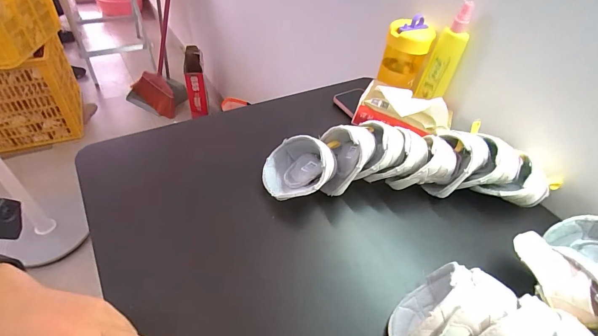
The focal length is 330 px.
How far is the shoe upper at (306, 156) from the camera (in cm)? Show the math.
Edge pixels: (263, 167), (336, 167)
Real size ~ 10.2 cm
Size in pixels = 336 - 263 = 73 px
Distance = focal length * real size / size in pixels = 330 * 10.2 / 73 = 46.1 cm
